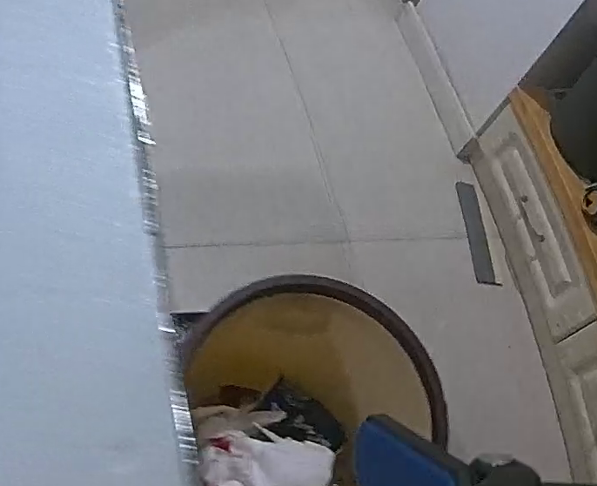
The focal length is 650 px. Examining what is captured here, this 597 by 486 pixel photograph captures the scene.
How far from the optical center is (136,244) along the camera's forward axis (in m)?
0.261

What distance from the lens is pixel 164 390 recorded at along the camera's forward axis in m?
0.235

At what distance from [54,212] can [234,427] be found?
0.406m

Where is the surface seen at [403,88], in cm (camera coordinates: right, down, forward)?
(27.1, -37.9, 157.3)

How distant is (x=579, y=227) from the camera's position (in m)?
1.195

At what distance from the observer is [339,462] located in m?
0.628

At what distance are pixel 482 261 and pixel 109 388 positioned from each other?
125.1cm

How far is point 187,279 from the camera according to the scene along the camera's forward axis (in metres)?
1.106

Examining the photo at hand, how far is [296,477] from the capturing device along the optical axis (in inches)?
22.09

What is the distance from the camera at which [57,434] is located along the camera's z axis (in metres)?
0.212

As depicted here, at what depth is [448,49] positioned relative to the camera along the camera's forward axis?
1.553 m

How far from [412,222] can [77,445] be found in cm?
120.2

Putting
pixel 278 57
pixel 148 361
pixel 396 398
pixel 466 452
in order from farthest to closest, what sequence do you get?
pixel 278 57, pixel 466 452, pixel 396 398, pixel 148 361

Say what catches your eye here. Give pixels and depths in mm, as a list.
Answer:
- round brown bin (425,374): 572 mm

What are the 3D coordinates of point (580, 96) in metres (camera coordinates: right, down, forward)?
(0.583, -0.290, 1.202)

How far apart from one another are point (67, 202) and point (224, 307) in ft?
0.933

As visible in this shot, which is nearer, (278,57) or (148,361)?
(148,361)

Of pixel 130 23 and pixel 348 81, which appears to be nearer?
pixel 130 23
